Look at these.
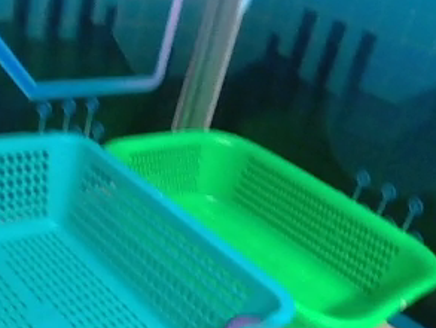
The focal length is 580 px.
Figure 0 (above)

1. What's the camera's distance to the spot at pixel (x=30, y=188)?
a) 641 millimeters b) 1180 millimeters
a
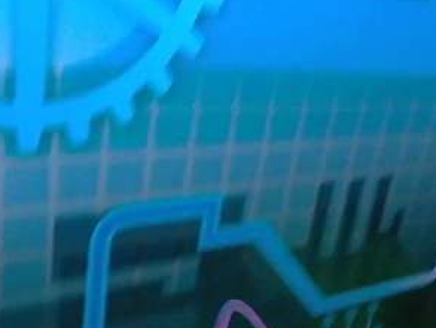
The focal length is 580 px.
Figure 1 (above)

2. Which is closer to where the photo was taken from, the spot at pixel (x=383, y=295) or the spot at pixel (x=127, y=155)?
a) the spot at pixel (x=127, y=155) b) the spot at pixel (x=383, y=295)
a
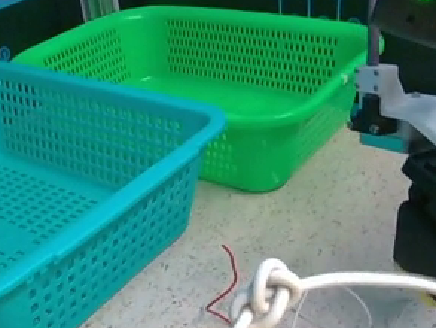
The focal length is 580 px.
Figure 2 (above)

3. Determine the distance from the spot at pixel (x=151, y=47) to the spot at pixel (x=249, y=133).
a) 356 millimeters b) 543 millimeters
a
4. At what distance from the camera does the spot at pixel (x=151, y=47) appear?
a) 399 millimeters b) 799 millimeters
b
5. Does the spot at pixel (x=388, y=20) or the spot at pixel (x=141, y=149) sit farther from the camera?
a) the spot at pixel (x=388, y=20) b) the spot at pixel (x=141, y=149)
b
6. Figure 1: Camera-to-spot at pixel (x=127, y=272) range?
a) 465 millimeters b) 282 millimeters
a
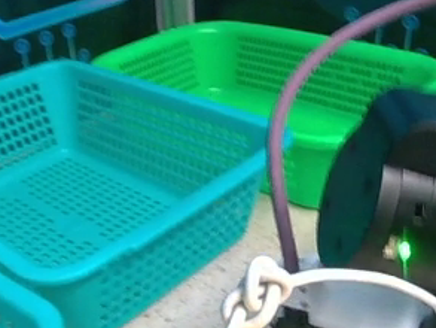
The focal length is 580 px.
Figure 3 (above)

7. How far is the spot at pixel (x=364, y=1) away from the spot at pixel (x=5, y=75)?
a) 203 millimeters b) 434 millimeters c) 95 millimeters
b
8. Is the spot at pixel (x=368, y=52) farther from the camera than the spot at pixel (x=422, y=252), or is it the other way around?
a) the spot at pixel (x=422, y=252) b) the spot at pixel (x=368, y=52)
b
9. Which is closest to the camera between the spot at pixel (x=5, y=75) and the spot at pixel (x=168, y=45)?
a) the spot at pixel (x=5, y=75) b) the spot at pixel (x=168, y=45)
a
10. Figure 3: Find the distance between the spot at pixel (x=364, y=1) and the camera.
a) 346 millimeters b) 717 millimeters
b
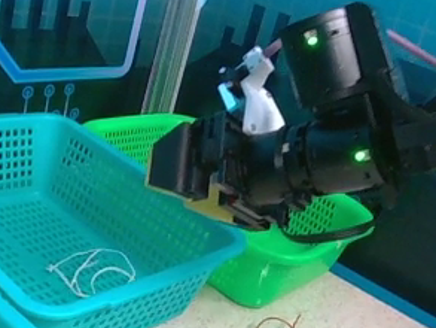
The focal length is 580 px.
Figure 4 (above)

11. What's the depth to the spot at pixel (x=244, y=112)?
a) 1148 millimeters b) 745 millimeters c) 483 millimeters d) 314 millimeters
c
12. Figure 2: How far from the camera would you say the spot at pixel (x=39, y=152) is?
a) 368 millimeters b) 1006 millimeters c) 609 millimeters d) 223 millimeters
c
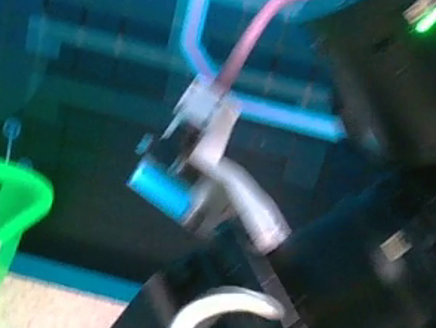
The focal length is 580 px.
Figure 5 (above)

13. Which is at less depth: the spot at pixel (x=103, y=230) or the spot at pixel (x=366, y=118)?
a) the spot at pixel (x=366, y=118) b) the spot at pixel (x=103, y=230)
a
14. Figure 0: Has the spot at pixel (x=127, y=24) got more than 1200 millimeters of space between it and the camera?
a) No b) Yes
a
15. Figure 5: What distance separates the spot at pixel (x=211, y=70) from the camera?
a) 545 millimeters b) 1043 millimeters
a
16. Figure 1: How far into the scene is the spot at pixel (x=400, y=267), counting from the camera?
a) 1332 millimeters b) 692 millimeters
b
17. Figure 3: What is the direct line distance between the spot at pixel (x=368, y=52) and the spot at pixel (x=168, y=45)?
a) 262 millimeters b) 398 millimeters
a
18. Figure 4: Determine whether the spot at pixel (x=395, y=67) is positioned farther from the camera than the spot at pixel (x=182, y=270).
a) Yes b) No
b
